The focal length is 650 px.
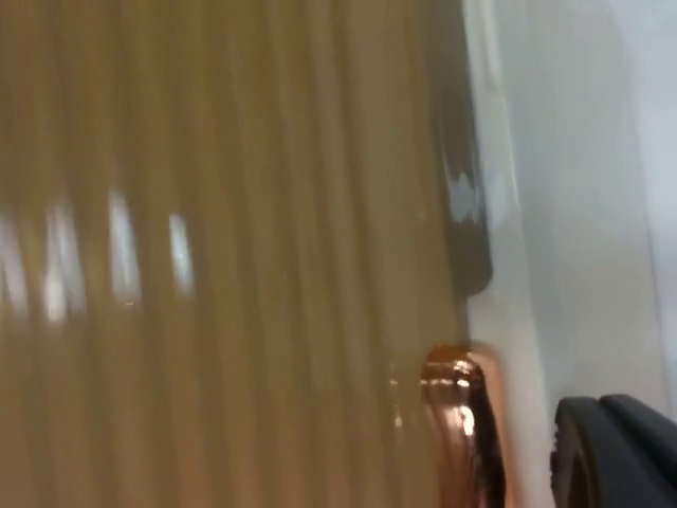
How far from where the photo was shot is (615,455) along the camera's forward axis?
94mm

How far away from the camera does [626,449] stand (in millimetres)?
96

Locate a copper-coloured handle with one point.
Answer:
[465, 418]
